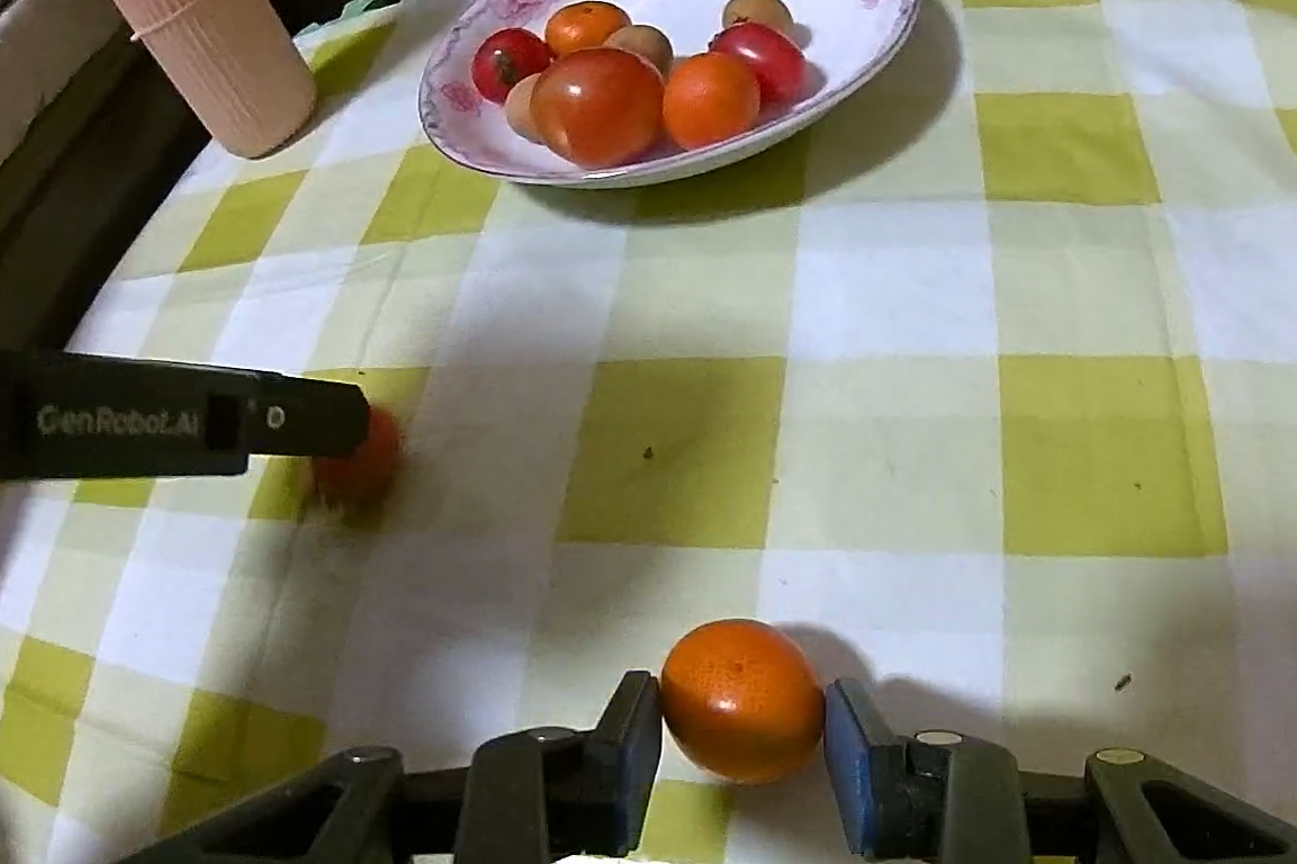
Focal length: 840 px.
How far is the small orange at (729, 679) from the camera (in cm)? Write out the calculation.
Actual size ≈ 3.0 cm
Edges: (703, 626), (779, 778)
Apparent size = √((779 − 703)² + (778 − 626)²) = 170 px
Depth = focal length × actual size ÷ apparent size = 840 × 3.0 ÷ 170 = 14.8 cm
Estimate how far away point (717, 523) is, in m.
0.21
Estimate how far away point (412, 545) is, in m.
0.22
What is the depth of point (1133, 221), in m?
0.22
